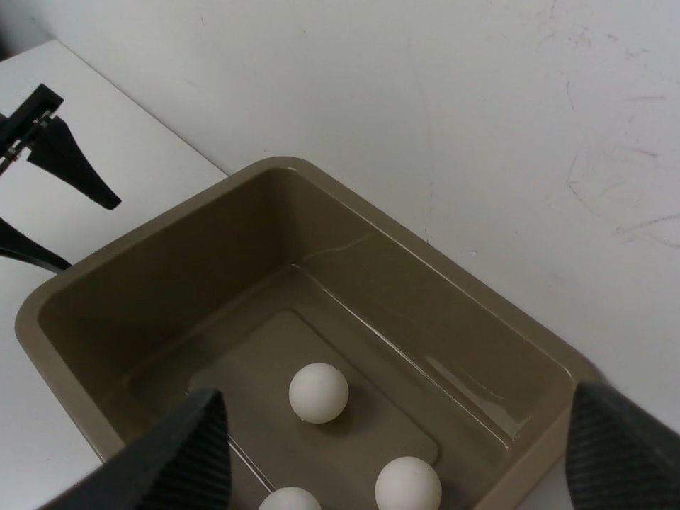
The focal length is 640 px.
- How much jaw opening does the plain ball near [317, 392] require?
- Approx. 3.9 cm.
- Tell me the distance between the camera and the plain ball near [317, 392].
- Approx. 42.0 cm.
